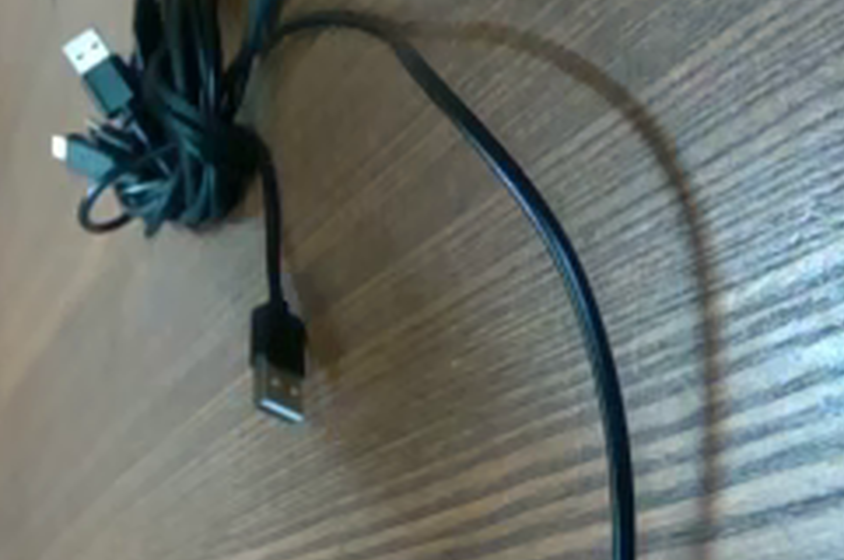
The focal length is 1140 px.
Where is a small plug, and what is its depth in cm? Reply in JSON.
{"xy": [278, 330], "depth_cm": 28.6}
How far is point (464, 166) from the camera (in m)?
0.22
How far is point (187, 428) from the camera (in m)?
0.36
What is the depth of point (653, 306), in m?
0.18
